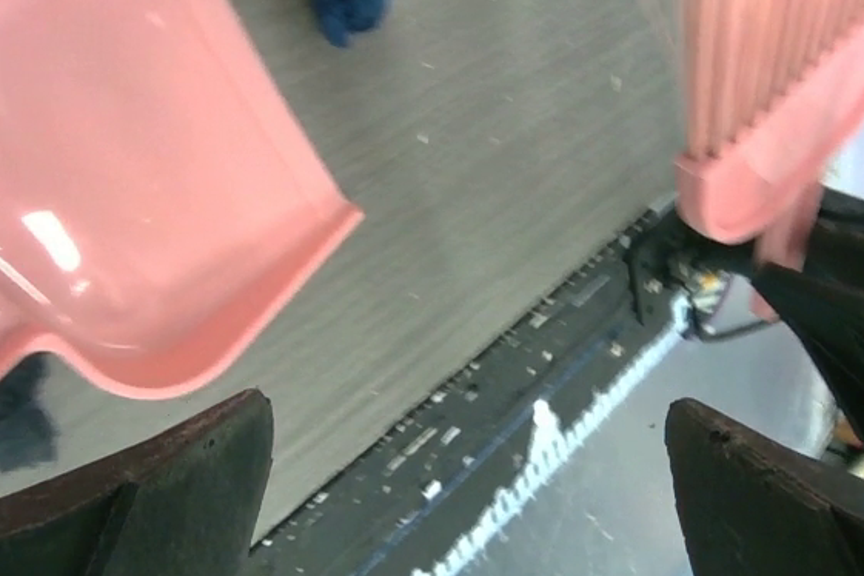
the pink dustpan approach-axis distance ahead of gripper (mm): 100
side shift to align with the pink dustpan (mm): 129 to the left
